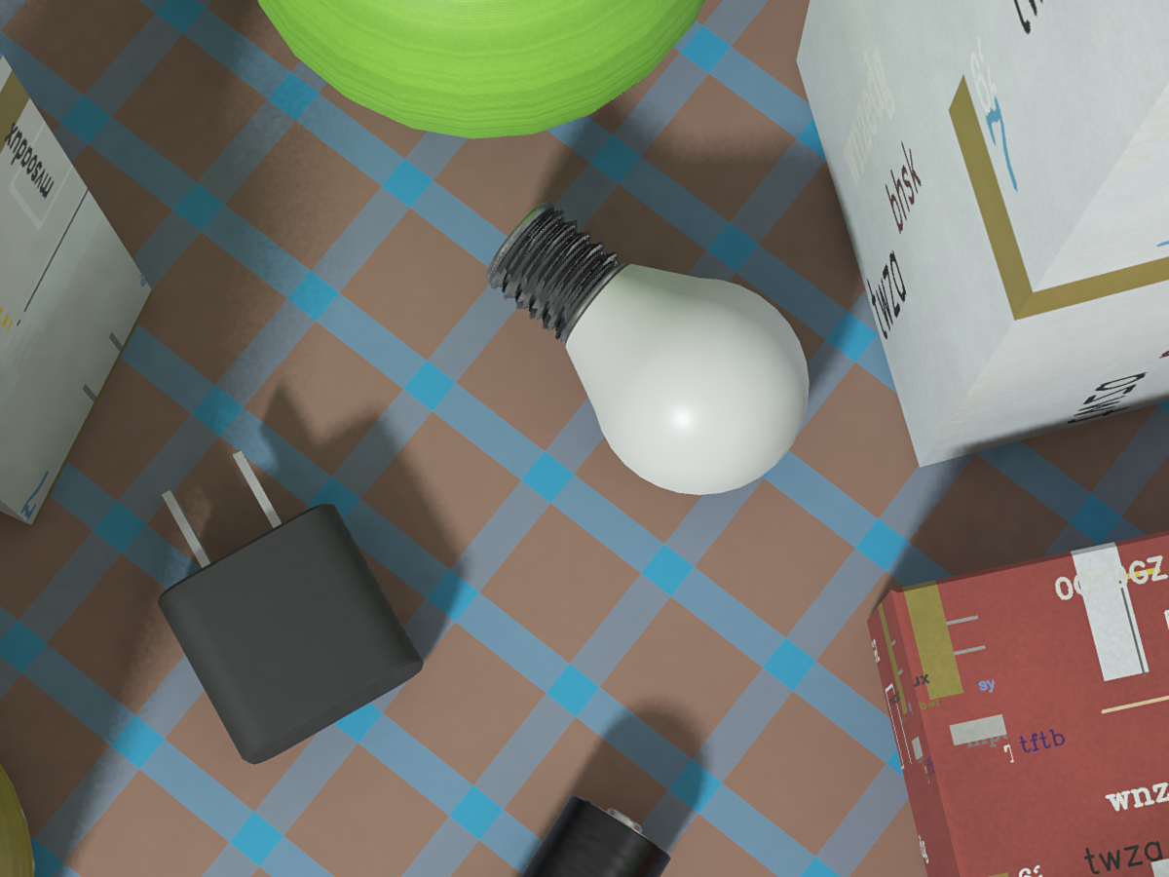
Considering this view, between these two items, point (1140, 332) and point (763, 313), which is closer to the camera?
point (1140, 332)

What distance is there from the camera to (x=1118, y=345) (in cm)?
35.8

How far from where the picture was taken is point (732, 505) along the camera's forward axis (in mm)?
415

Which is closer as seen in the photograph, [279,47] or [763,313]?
[763,313]

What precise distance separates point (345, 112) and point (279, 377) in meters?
0.047

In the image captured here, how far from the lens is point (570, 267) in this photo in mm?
400

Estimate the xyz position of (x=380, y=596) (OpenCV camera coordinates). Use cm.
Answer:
(-3.2, 2.5, 39.6)

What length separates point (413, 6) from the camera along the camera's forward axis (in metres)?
0.369

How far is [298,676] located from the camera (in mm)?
391

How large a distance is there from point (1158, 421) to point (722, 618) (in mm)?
79

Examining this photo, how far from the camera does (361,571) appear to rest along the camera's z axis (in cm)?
39.6

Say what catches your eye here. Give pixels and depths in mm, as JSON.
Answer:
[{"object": "bulb", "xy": [662, 357], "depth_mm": 387}]

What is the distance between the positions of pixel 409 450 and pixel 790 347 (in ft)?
0.219

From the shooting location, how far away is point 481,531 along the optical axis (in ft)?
1.359

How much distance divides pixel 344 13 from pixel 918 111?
0.286ft

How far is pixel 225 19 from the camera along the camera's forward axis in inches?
17.03

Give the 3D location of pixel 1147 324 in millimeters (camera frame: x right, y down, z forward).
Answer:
(77, -16, 349)

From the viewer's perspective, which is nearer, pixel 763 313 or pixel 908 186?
pixel 908 186
